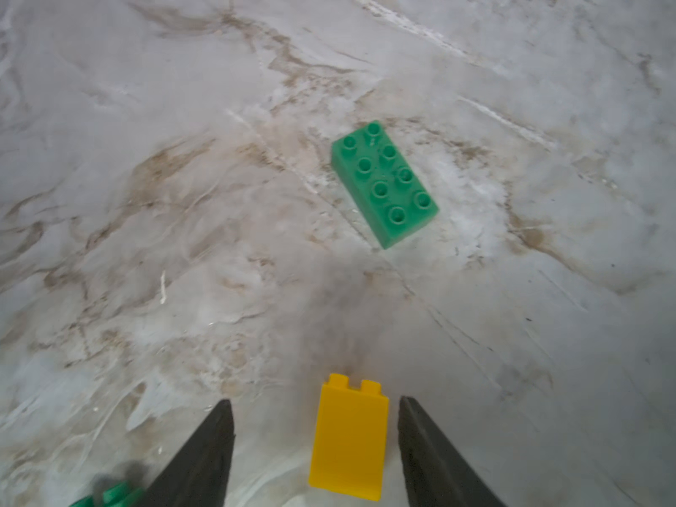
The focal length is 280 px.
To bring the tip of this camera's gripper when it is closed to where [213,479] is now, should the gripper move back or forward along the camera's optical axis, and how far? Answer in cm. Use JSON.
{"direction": "back", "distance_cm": 1.8}

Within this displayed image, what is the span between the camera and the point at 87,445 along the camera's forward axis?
13.5 centimetres

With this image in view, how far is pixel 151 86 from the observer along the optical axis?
0.636 ft

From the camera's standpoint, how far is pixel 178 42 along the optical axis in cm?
20.5

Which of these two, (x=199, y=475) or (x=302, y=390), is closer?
(x=199, y=475)

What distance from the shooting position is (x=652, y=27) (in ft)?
0.736

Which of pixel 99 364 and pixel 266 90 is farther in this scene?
pixel 266 90

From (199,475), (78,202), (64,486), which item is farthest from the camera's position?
(78,202)

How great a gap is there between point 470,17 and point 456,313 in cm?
20.8

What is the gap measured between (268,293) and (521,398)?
141 millimetres

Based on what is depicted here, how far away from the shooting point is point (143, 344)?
0.148m

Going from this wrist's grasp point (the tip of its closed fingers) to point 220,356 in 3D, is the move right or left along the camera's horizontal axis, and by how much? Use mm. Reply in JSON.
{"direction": "left", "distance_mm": 57}

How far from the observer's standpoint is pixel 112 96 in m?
0.190

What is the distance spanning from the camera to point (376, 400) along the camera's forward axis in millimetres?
134

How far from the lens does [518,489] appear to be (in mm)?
141

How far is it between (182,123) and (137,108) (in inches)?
1.39

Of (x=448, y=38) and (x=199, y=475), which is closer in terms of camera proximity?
(x=199, y=475)

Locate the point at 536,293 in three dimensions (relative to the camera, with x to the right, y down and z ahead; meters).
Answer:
(0.110, 0.021, 0.167)

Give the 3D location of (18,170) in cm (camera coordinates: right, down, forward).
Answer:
(-21.1, -5.1, 17.2)

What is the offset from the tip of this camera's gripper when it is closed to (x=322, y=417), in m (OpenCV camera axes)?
(-0.001, 0.020, 0.035)

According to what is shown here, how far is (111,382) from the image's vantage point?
5.62 inches

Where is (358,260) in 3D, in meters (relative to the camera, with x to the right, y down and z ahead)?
(0.011, 0.004, 0.167)

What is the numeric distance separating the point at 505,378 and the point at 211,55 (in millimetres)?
270

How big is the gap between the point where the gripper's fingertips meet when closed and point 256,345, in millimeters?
68

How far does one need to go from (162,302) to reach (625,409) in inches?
9.75

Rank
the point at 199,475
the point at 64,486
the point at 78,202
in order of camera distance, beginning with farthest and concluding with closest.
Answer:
the point at 78,202
the point at 64,486
the point at 199,475

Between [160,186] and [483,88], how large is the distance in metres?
0.226
